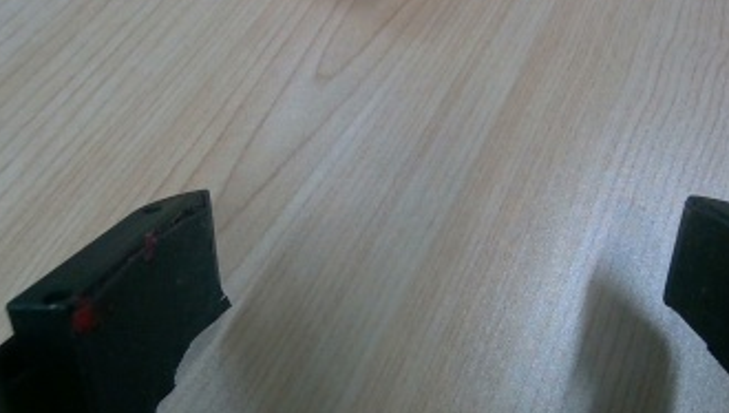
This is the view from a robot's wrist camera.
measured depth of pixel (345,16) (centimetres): 13.7
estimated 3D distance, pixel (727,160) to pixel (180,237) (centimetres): 12.2
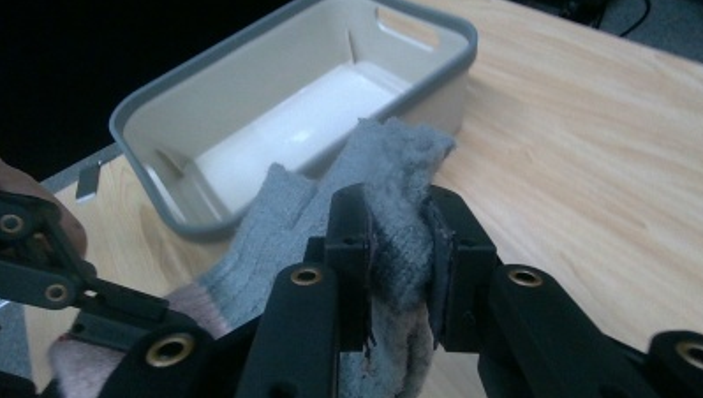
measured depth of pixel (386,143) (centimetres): 10.5
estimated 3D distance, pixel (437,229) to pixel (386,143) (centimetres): 3.2
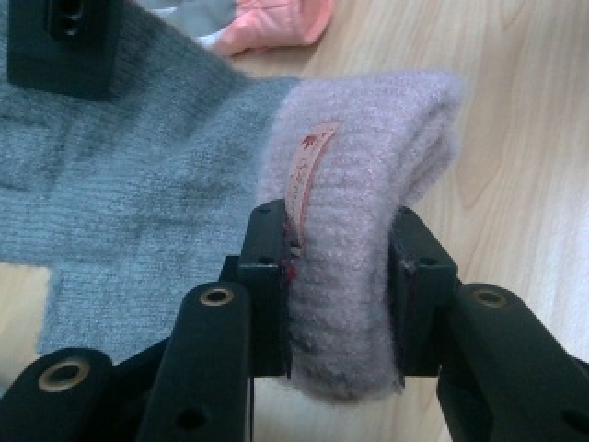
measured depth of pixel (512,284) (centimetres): 19.9
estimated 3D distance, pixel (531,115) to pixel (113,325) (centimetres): 23.7
